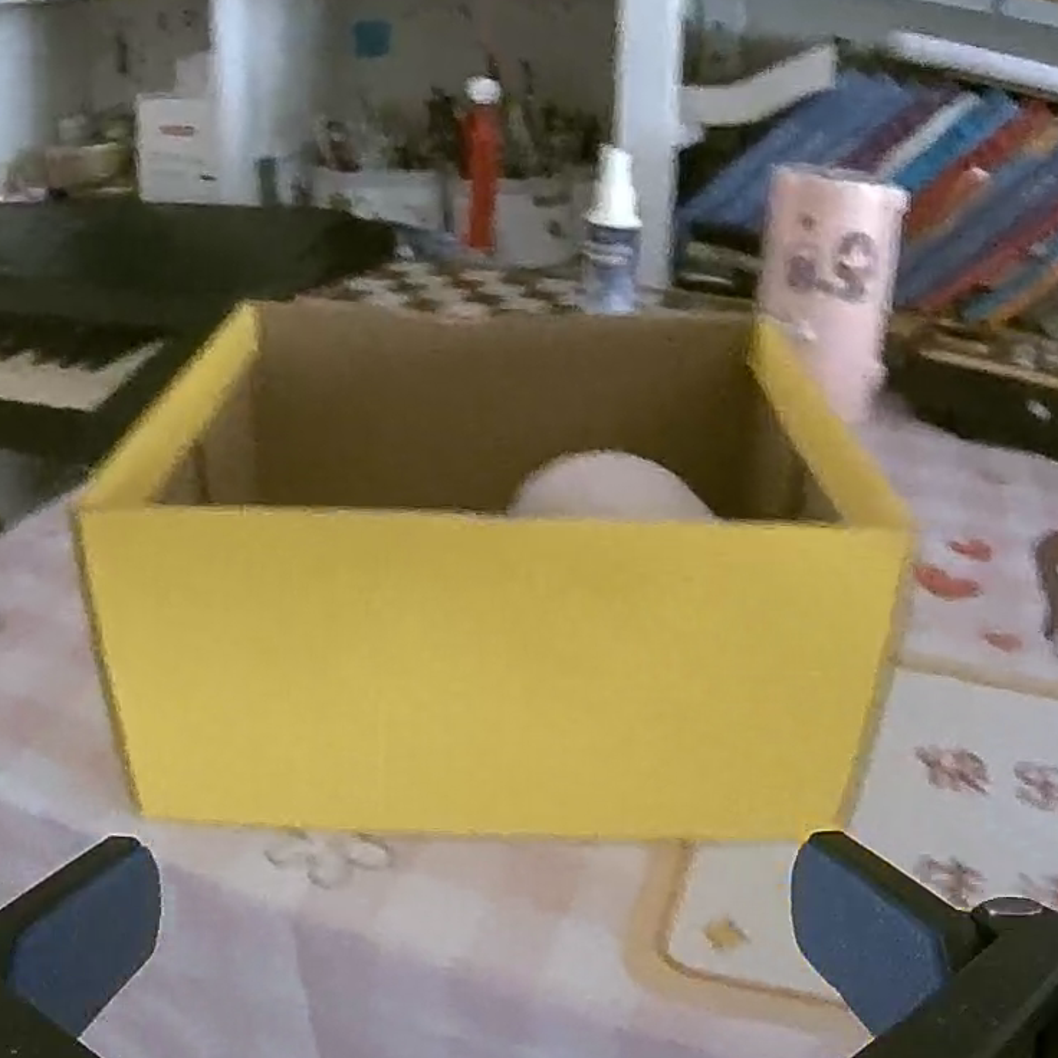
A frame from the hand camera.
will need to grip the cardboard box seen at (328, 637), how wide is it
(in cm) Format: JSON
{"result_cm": 23.7}

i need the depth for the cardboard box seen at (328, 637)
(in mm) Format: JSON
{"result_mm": 304}

